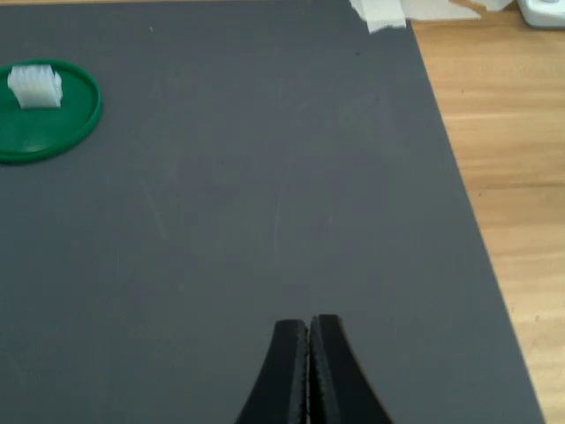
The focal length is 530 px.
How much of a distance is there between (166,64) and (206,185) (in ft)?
0.363

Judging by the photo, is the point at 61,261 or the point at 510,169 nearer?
the point at 61,261

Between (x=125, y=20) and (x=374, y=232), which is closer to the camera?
(x=374, y=232)

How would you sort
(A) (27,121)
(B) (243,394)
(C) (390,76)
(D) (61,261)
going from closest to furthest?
(B) (243,394)
(D) (61,261)
(A) (27,121)
(C) (390,76)

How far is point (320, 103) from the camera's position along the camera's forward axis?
1.177 feet

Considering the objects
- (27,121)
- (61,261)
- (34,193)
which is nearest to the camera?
(61,261)

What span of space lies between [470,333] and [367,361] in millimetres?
55

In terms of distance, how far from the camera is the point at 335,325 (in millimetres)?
161

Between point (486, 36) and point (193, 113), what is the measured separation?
22.5cm

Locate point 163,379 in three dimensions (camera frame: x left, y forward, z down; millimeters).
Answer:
(56, 254, 79)

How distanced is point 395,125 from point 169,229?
15.9cm

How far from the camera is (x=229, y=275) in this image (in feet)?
0.938

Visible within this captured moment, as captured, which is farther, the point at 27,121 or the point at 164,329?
the point at 27,121

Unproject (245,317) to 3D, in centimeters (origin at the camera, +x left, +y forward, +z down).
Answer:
(1.9, 27.3, 5.4)

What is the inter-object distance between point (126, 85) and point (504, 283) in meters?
0.267

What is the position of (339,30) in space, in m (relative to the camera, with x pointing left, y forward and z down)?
(-0.042, 0.402, -0.135)

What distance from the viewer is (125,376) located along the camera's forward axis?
0.255m

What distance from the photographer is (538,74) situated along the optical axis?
14.93 inches

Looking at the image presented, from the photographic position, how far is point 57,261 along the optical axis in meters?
0.289

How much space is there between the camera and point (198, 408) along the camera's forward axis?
24.7 centimetres

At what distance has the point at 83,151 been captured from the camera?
0.332 metres

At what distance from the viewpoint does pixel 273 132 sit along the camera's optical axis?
0.343 meters

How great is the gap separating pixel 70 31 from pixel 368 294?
29.0 cm
